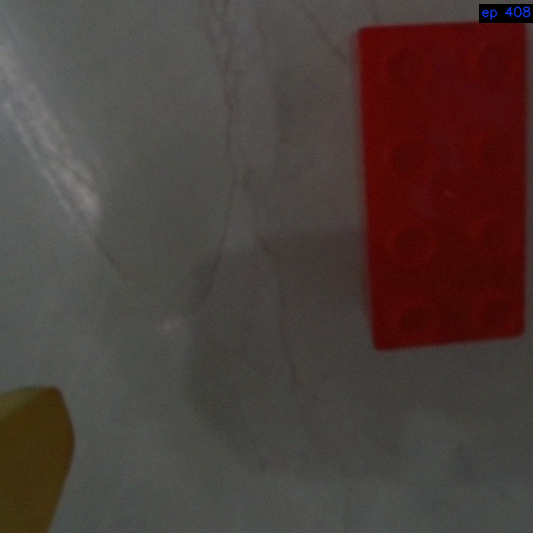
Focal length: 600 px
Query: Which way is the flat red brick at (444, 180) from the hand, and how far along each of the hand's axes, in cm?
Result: 1.5 right / 2.5 up / 3.5 forward
